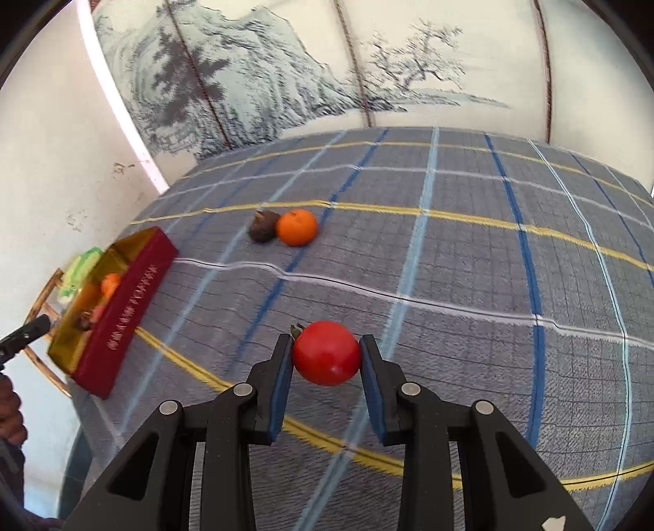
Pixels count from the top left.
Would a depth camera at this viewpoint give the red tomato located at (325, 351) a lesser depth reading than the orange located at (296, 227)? yes
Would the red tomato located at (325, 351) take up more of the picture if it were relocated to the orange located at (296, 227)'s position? no
